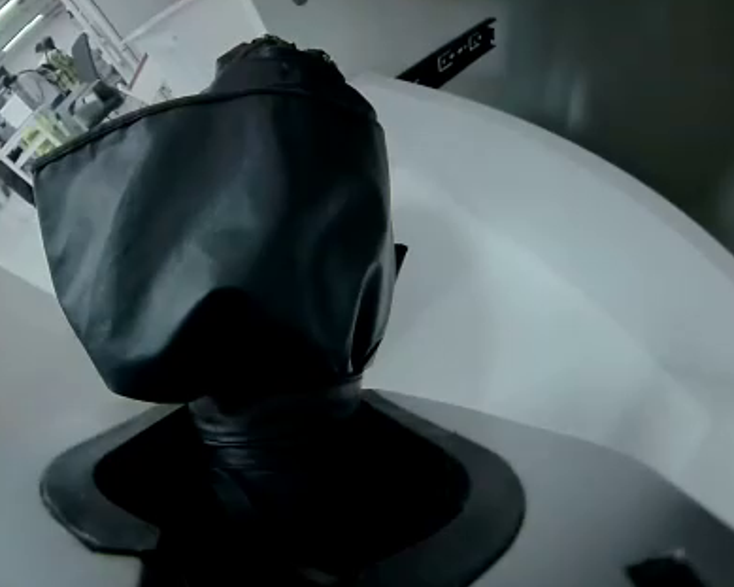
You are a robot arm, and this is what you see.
Input: Give the depth of the spot at pixel (233, 12) relative to the camera.
Output: Approx. 44.6 cm.
Input: In this picture, how far from the camera is the spot at pixel (204, 67)?
Output: Approx. 50.0 cm.
Input: Of the spot at pixel (151, 91) and the spot at pixel (50, 65), which sits deeper in the scene?
Output: The spot at pixel (50, 65).
Input: I'd like the distance from the camera to the spot at pixel (191, 57).
Output: Approx. 46.0 cm.
Input: Which is farther out, the spot at pixel (225, 27) or the spot at pixel (21, 151)?
Output: The spot at pixel (21, 151).
